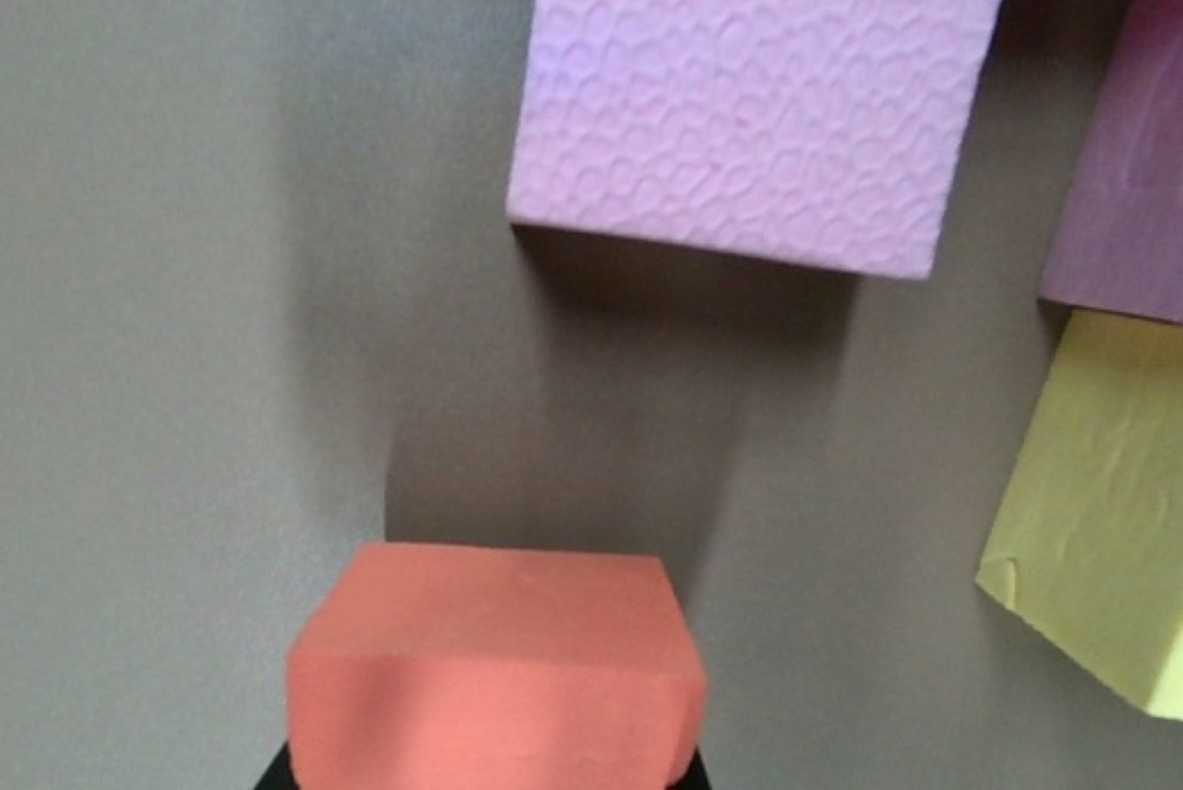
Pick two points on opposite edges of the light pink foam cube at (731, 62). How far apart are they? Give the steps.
Physical span ≈ 5.7 cm
Opposite edges: (533, 37), (971, 93)
Apparent span = √((971 − 533)² + (93 − 37)²) = 442 px
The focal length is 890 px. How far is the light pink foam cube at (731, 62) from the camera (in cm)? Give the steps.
Distance from the camera = focal length × physical span ÷ apparent span = 890 × 5.7 ÷ 442 = 11.5 cm
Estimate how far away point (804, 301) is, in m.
0.18
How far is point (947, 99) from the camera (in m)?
0.11
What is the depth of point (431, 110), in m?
0.17
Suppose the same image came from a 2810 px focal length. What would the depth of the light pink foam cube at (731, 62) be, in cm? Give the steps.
Distance from the camera = focal length × physical span ÷ apparent span = 2810 × 5.7 ÷ 442 = 36.2 cm
